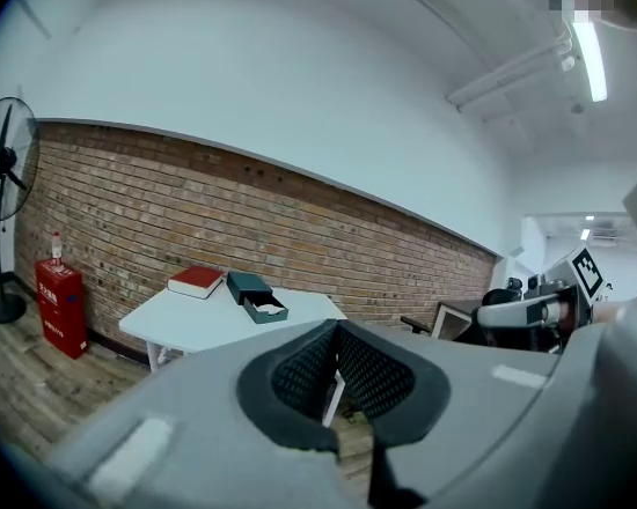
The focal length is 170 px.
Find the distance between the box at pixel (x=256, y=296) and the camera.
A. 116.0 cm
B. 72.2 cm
B.
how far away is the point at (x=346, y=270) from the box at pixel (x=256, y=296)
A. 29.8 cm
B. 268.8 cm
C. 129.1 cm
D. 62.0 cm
D.
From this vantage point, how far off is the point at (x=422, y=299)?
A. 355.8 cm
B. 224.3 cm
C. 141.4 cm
C.
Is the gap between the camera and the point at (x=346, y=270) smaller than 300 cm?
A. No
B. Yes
B.
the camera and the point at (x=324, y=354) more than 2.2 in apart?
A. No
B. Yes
B.
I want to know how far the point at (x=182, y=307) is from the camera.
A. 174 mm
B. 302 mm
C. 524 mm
C.
